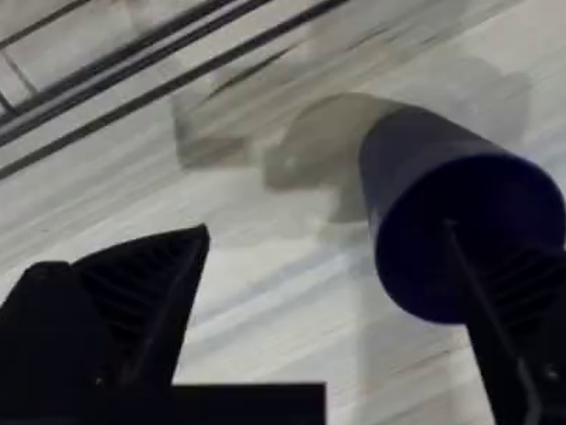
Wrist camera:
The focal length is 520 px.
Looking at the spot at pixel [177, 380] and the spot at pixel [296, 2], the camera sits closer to the spot at pixel [296, 2].
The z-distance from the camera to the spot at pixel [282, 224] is 30 cm.
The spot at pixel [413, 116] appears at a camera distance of 26 cm.
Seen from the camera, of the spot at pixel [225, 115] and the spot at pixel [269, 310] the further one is the spot at pixel [269, 310].
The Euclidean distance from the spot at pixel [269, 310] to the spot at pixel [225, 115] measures 13 cm.
